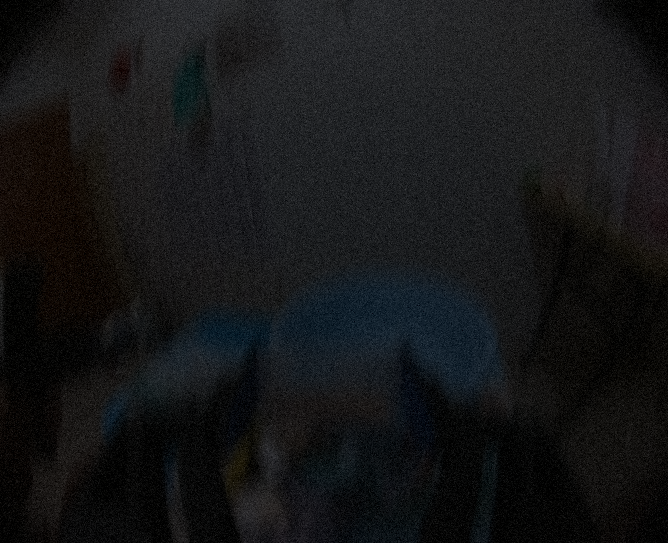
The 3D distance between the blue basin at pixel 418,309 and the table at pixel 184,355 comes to 41.0 cm.
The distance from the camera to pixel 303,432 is 18.2 cm.
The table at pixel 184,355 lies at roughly 40.1 cm from the camera.
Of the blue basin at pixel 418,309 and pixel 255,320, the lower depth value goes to the blue basin at pixel 418,309.
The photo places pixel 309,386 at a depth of 9.6 cm.
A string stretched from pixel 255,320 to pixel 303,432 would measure 33.6 cm.
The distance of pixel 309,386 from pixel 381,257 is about 81.3 cm.
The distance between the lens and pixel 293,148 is 77.5 cm.
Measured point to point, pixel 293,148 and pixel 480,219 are 65.8 cm apart.
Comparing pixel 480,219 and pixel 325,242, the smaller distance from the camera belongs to pixel 480,219.
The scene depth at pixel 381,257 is 87.9 cm.
